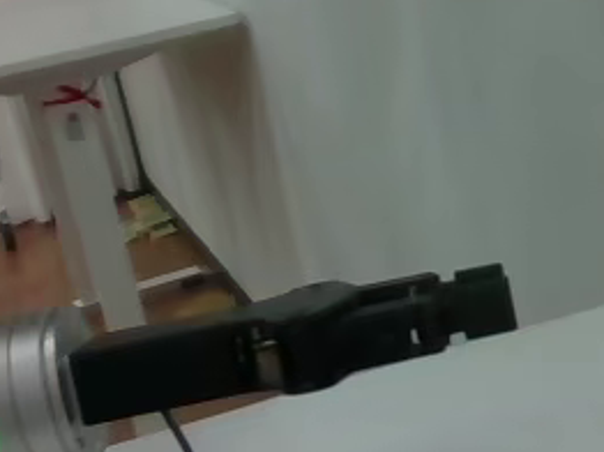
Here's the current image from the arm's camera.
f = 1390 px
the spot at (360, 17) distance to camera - 1509 mm
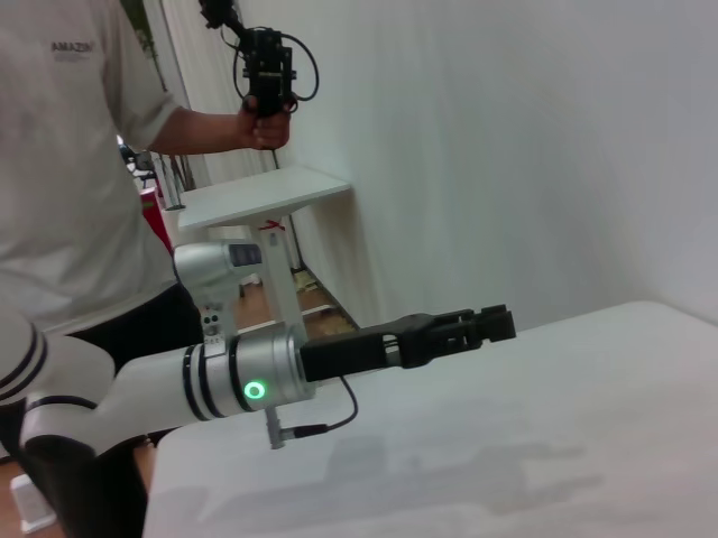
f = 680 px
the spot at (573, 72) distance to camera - 853 mm
